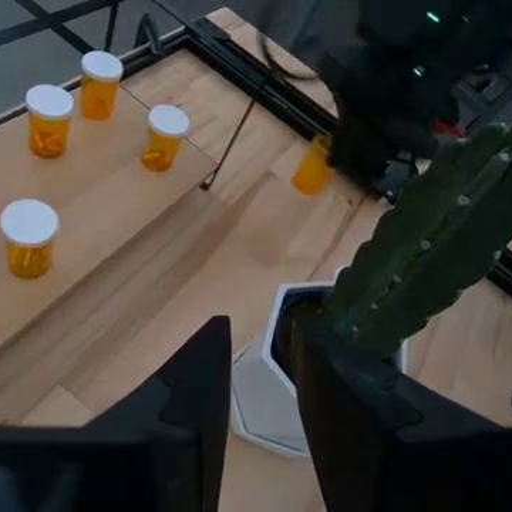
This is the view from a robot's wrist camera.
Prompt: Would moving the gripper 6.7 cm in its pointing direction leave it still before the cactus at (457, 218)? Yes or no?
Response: yes

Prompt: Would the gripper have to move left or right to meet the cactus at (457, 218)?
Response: Pretty sure it's right.

